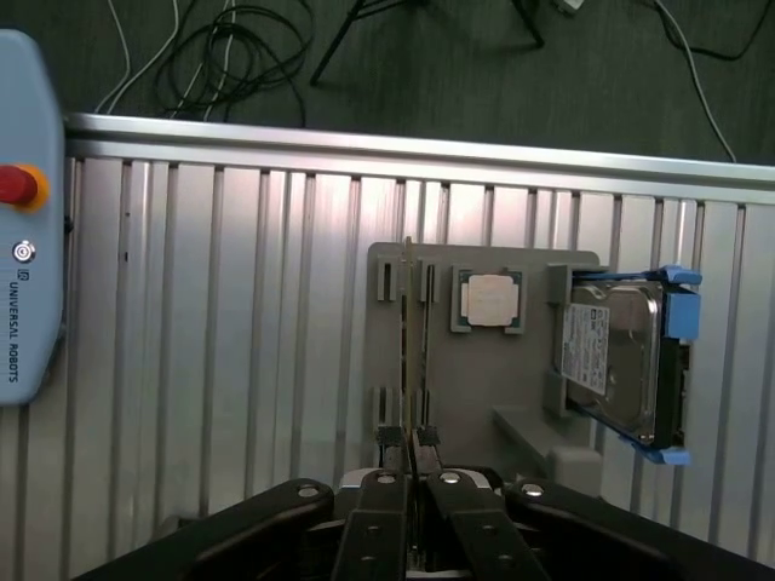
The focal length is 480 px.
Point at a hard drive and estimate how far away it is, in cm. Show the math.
Position in the image: (623, 368)
Edge pixels: (620, 432), (626, 281)
Apparent size = √((626 − 620)² + (432 − 281)²) = 151 px
True size ≈ 10.0 cm
Depth = focal length × true size / apparent size = 480 × 10.0 / 151 = 31.8 cm
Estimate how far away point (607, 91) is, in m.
1.265
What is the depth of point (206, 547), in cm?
7.8
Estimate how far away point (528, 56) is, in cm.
124.7
